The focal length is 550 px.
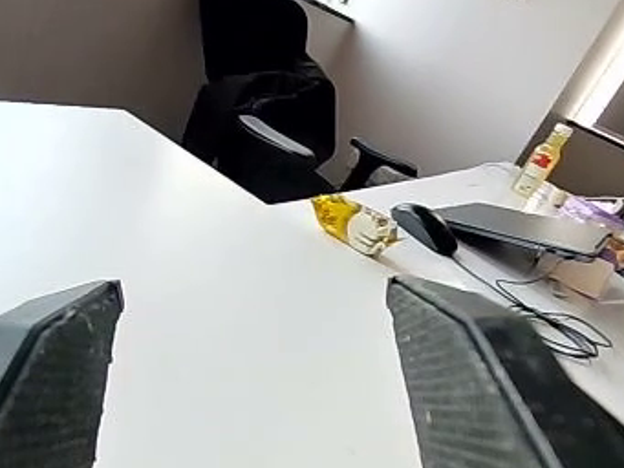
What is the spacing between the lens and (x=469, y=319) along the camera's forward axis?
0.248 ft

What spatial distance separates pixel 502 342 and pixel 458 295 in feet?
0.050

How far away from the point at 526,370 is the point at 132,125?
2.057ft

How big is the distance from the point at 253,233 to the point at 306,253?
0.057 metres

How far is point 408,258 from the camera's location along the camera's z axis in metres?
0.674

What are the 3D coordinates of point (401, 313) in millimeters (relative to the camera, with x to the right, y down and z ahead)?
(15, 14, 97)

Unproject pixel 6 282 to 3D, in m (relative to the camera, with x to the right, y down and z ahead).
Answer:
(-0.175, 0.028, 0.299)

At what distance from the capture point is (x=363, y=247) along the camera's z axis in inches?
23.90

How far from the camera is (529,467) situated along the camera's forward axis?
0.193 feet

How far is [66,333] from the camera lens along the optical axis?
0.074m

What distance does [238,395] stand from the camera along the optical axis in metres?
0.310

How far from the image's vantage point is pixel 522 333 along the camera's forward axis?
0.073m

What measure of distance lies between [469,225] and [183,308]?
567 mm

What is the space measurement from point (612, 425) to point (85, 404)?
6.8 cm

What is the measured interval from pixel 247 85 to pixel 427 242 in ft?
2.772

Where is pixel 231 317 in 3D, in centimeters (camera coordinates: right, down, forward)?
(-5.6, 5.8, 38.0)

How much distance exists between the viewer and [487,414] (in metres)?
0.067

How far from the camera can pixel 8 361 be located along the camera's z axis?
2.50 inches
